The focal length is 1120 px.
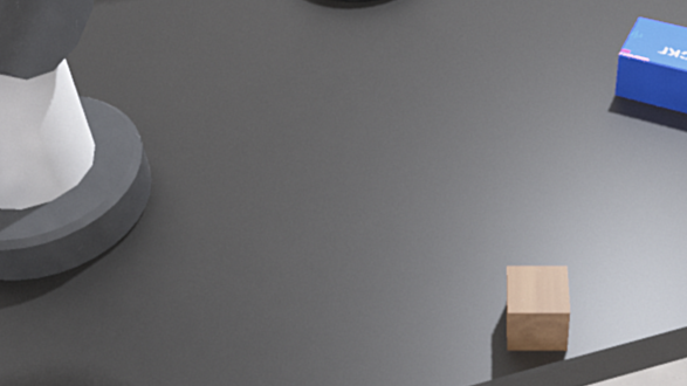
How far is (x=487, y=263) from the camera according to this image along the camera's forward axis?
659 mm

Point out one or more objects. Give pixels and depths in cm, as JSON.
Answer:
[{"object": "cube", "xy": [537, 308], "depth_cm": 59.1}]

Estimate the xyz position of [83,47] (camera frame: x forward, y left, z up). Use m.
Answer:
(0.845, 0.193, 0.109)

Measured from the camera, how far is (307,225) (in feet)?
2.282

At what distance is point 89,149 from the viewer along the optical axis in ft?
2.291

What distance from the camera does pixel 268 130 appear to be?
761 mm

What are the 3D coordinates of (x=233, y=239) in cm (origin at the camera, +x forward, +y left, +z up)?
(69.3, 6.7, -2.8)

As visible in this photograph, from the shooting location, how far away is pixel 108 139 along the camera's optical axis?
0.716 m

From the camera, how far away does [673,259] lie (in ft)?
2.126

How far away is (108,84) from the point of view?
811 mm

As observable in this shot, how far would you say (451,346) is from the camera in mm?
620
